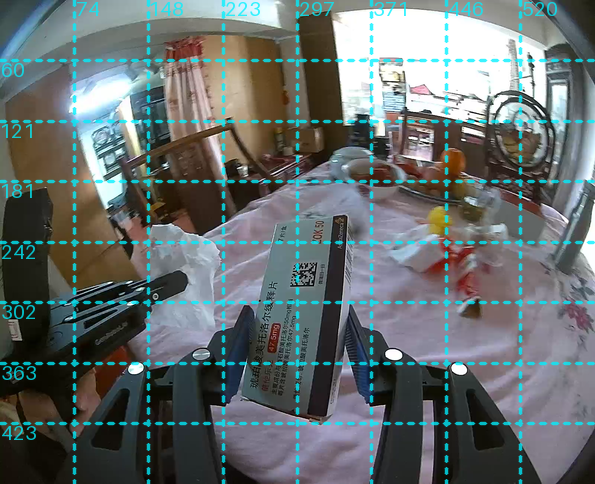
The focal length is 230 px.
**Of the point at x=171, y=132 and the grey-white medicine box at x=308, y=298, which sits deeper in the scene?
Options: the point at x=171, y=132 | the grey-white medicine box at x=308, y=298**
the point at x=171, y=132

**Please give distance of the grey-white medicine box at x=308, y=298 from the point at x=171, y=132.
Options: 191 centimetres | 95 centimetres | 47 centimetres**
191 centimetres

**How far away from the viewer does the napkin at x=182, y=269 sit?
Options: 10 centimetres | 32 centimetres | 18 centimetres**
18 centimetres

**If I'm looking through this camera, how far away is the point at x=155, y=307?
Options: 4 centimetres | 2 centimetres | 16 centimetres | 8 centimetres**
16 centimetres

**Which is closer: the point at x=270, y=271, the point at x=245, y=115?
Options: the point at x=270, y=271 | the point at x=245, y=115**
the point at x=270, y=271

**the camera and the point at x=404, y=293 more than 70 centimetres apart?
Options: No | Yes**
No

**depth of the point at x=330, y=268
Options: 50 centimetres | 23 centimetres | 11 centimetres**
11 centimetres

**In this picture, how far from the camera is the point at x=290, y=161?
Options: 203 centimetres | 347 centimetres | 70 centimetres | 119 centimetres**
203 centimetres

